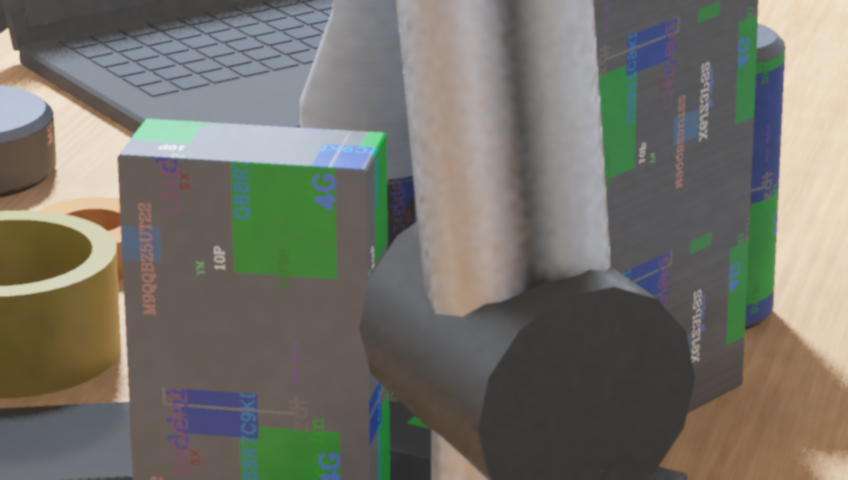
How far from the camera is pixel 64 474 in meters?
1.146

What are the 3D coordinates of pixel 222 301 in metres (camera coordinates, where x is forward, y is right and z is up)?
(1.027, -0.072, -0.022)

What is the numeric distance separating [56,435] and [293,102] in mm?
399

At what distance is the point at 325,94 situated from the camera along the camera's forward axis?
45.17 inches

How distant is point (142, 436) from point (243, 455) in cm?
3.8

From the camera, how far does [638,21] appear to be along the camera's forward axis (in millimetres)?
1113

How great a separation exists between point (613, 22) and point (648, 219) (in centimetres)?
9.3

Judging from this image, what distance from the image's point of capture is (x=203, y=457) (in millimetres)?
1053

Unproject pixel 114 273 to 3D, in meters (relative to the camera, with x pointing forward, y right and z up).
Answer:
(1.253, -0.135, -0.015)

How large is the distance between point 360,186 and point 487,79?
8.92 inches

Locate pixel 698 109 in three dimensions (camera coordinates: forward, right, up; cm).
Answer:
(115.9, 11.1, 5.3)

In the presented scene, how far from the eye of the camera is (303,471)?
1.047m

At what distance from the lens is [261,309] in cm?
102.5

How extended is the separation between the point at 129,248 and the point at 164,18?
66.1 cm

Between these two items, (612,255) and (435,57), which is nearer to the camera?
(435,57)

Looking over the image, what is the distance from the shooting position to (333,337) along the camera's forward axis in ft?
3.361

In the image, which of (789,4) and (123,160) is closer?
(123,160)

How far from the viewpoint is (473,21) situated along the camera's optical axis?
2.531 ft

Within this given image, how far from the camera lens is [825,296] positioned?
4.349 feet

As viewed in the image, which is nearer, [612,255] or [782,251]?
[612,255]

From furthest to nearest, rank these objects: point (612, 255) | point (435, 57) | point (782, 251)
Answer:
point (782, 251) → point (612, 255) → point (435, 57)

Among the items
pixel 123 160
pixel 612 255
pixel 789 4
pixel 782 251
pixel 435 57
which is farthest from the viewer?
pixel 789 4

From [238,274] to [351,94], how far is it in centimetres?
14.4
